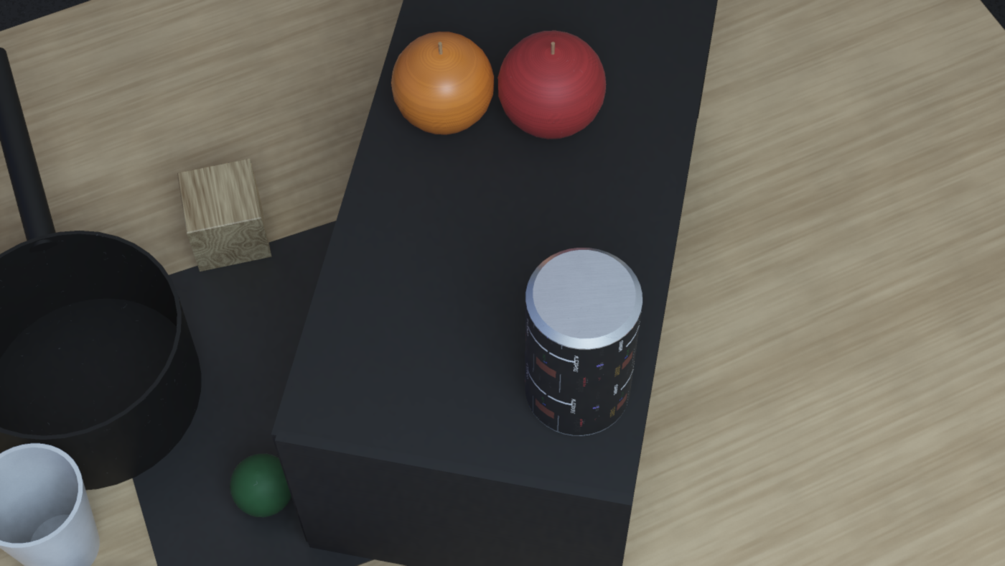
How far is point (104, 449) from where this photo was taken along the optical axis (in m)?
1.087

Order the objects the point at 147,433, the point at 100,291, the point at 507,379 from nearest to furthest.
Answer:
the point at 507,379 → the point at 147,433 → the point at 100,291

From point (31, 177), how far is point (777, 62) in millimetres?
630

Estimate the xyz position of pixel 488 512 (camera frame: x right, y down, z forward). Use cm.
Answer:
(-0.9, 14.7, 98.6)

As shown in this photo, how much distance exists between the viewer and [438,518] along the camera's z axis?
1.012m

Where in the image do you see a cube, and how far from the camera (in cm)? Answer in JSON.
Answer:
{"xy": [223, 215], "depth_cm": 119.0}

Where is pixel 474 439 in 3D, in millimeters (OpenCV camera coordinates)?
(-17, 97, 954)

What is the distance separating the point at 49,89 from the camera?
1.330 meters

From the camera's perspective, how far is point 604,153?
1.063 metres

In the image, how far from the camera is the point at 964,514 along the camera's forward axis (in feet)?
3.682

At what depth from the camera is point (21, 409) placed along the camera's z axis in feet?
3.827

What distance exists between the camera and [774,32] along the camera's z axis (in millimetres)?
1354

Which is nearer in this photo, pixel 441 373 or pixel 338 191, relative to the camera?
pixel 441 373

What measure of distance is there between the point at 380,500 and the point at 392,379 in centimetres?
8.8

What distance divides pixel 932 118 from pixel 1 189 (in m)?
0.785

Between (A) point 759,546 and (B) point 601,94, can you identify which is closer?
(B) point 601,94

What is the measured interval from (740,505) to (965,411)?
192mm

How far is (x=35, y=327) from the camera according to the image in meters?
1.203

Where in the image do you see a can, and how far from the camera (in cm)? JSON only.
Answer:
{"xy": [581, 340], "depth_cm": 85.1}
